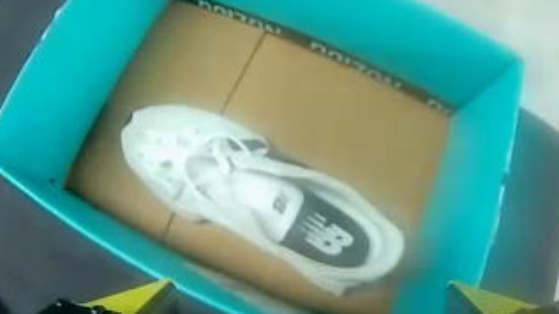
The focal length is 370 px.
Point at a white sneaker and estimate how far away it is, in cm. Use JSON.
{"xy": [205, 164], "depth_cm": 30.9}
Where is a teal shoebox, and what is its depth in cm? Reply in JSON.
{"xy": [392, 34], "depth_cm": 35.2}
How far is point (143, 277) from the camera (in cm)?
35.5
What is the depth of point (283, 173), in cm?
31.2
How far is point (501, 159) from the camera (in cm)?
28.2
